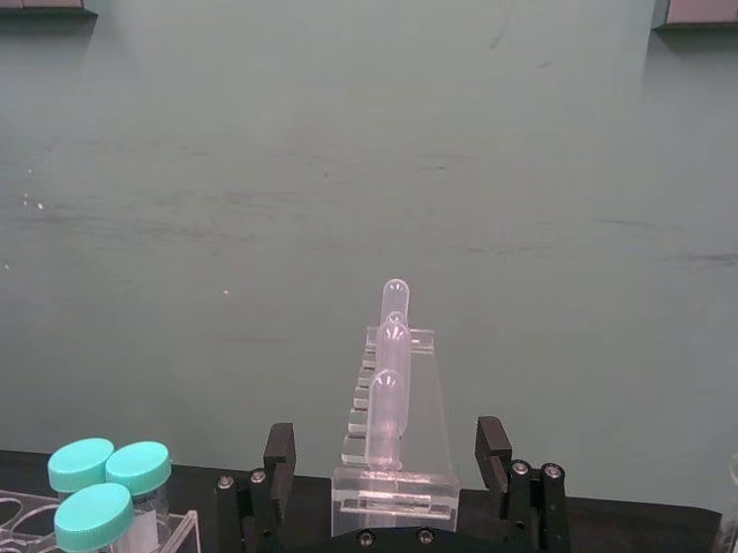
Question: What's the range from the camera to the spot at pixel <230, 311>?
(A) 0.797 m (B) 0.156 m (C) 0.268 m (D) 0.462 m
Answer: A

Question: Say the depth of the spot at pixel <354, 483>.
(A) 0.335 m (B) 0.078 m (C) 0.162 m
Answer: C

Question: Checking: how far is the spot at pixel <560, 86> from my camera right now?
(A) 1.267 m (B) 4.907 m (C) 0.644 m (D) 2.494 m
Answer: C

